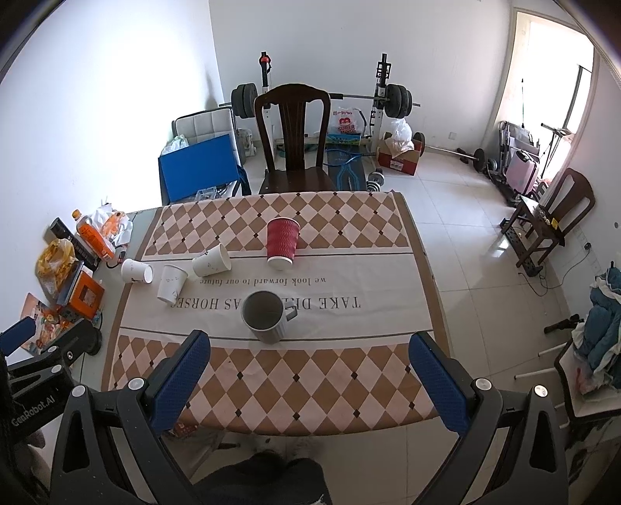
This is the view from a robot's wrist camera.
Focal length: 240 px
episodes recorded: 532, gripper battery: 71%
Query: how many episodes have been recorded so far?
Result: 532 episodes have been recorded.
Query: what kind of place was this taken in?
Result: A white-walled room with gym equipment
Query: Where along the depth axis is the ribbed grey ceramic mug @ 267,316, counting from the camera in mm? Format: JSON
Result: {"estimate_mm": 508}
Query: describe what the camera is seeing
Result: Two dark gripper arms with blue pads reach toward a table holding paper cups, a red cup and a grey mug, with chairs and barbells in the room behind.
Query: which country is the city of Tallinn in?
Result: Estonia
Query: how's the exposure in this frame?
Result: Bright, blown out near the doorway
